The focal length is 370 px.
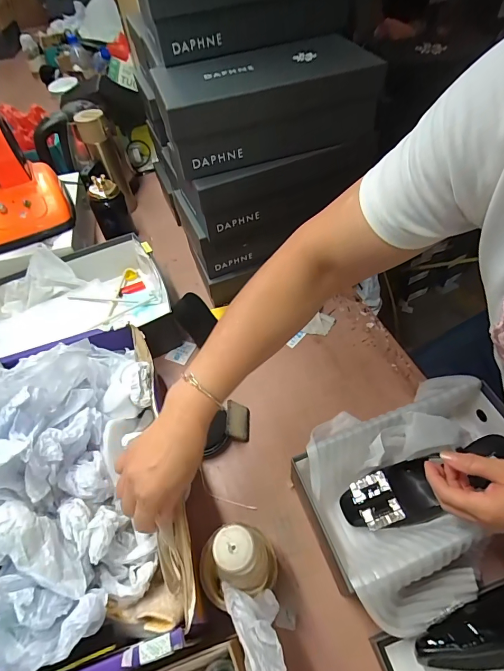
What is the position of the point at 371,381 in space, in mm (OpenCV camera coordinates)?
(205, 79, 644)

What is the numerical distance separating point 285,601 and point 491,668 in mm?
231

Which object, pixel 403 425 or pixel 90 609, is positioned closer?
pixel 90 609

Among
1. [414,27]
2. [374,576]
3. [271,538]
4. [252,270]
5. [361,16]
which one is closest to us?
[374,576]

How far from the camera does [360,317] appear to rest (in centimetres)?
72.3

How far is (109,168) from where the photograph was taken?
0.879 metres

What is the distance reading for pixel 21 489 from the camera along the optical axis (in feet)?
1.319

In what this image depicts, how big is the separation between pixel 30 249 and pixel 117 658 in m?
0.692

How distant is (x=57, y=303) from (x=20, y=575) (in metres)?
0.502

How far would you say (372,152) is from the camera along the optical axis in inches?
23.75

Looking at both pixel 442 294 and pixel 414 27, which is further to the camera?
pixel 442 294

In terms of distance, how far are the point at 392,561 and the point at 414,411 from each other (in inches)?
7.20

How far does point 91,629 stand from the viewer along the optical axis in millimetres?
345

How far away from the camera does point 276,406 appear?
63.0cm

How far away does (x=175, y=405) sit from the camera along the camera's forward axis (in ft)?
1.225

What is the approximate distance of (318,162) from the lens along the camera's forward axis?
566 millimetres

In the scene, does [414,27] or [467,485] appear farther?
[414,27]

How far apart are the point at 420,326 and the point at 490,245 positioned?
4.159 feet

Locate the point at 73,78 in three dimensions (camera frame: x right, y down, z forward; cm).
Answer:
(-50.0, -71.8, 104.4)

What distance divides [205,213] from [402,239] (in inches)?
12.71

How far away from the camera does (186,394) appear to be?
1.218 ft

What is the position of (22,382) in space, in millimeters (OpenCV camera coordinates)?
(-257, 53, 420)

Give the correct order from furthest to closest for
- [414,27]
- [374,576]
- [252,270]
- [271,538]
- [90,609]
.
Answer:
[414,27] > [252,270] > [271,538] > [374,576] > [90,609]
